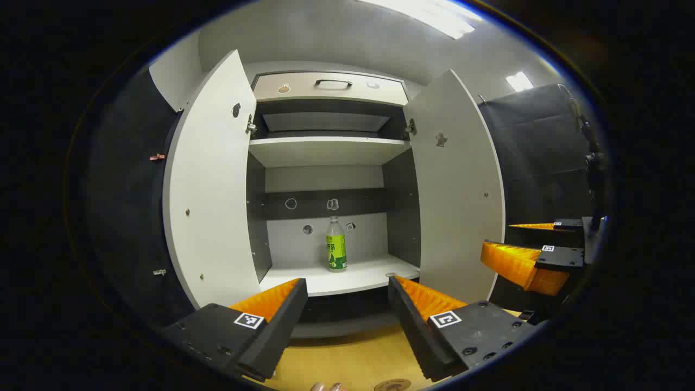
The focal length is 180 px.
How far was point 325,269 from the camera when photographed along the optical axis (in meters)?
0.584

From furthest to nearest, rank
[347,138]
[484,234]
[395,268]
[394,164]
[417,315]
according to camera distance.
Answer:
[394,164] > [395,268] > [347,138] > [484,234] > [417,315]

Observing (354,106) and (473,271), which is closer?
(473,271)

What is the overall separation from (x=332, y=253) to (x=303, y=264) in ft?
0.588

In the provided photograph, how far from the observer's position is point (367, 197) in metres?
0.718

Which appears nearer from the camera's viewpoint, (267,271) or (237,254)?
(237,254)

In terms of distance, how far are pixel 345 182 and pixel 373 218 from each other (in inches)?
8.08

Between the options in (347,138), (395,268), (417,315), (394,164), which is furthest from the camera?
(394,164)

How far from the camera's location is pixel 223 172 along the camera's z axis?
0.265m

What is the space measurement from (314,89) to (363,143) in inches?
9.91

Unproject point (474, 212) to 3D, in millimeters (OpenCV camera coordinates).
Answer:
(260, 35, 285)

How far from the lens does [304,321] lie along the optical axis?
1.509 ft

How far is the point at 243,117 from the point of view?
32.8 cm

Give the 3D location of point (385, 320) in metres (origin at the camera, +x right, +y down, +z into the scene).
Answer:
(0.134, 0.490, 0.455)

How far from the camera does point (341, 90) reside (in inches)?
17.74

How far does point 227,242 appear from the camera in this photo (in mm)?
255

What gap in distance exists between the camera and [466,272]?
0.950 ft

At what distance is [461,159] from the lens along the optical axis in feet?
1.014

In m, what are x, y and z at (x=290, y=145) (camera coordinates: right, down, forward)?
(-0.162, -0.168, 0.458)

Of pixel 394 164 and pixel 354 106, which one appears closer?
pixel 354 106

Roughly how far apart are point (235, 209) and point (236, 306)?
0.920 ft

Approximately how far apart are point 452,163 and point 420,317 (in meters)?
0.368

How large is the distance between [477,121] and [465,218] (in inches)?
9.21
